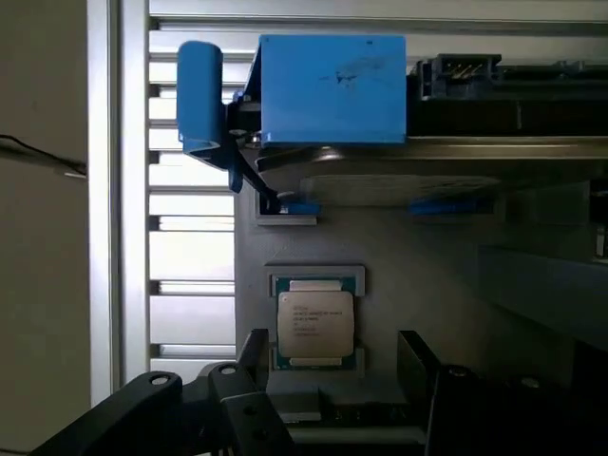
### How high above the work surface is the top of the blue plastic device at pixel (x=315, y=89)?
6.3 in

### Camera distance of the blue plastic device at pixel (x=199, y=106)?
2.4 in

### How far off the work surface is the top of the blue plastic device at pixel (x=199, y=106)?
6.5 in

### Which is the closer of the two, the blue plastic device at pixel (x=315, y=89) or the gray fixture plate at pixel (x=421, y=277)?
the blue plastic device

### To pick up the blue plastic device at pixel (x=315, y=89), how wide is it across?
0.8 in

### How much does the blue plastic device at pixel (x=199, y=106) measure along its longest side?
0.7 in

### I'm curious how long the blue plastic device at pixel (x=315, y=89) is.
1.2 in

